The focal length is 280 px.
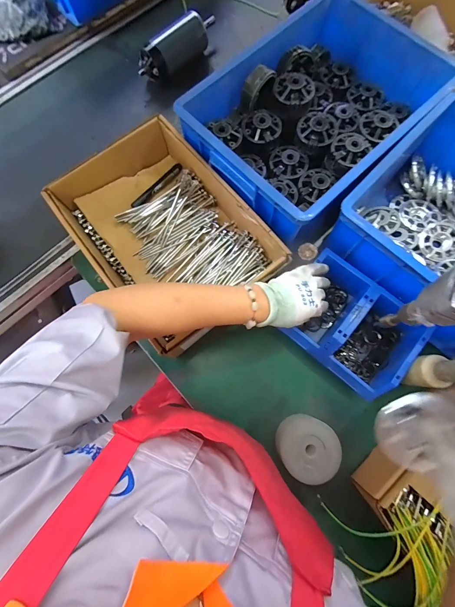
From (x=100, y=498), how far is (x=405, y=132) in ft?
1.961

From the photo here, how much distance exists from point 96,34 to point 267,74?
0.573m

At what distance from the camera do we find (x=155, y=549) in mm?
177

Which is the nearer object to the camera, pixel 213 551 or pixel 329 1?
pixel 213 551

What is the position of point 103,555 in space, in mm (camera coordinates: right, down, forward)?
(-73, 149, 165)

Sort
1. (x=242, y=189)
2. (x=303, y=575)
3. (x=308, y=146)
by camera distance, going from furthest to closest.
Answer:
(x=308, y=146), (x=242, y=189), (x=303, y=575)

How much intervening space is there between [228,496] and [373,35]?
2.588 feet

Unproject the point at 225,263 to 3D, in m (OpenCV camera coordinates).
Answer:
(-0.004, -0.072, 0.504)

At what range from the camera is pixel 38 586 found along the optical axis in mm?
144

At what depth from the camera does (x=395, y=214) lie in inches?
21.07

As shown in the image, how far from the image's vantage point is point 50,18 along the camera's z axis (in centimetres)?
70.1

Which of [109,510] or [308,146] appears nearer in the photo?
[109,510]

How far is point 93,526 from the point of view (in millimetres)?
177

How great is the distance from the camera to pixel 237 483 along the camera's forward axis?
0.897 ft

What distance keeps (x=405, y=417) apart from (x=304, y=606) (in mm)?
196

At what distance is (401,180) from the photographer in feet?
1.831

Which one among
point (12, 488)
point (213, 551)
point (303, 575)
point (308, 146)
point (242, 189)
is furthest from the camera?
point (308, 146)

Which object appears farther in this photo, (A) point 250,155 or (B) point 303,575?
(A) point 250,155

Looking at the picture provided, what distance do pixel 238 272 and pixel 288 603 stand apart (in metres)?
0.406

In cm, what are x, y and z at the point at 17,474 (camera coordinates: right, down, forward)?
(-13.5, 11.0, 18.0)

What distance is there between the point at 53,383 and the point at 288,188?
46.9 cm

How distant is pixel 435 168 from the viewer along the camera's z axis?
1.709 ft

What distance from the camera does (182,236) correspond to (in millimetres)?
521
